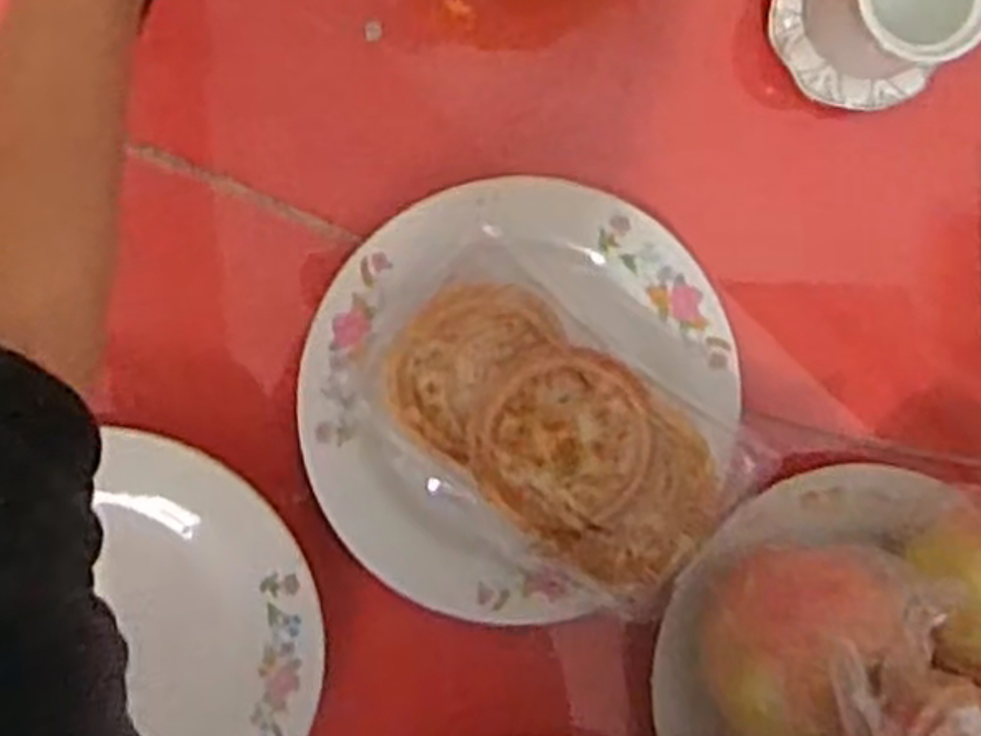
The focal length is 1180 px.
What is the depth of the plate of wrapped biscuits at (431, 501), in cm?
50.8
